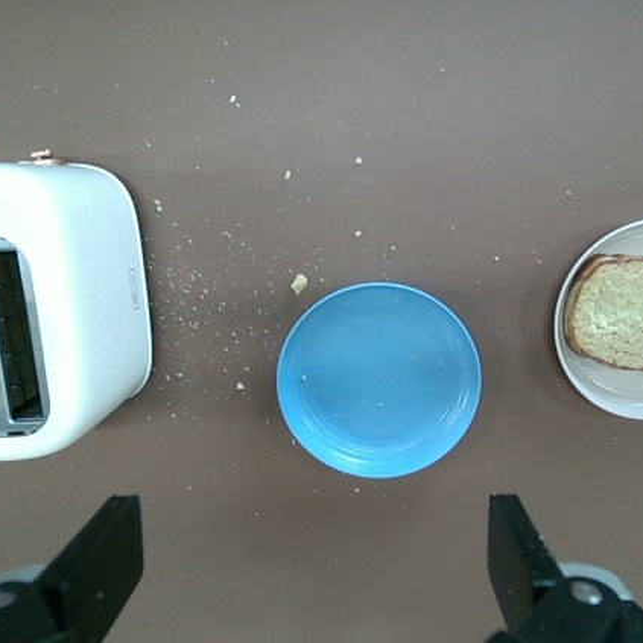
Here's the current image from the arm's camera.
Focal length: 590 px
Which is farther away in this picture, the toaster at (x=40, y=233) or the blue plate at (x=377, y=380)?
The blue plate
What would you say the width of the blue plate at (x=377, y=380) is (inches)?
7.8 inches
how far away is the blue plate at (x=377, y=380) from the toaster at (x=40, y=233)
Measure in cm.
32.8 centimetres
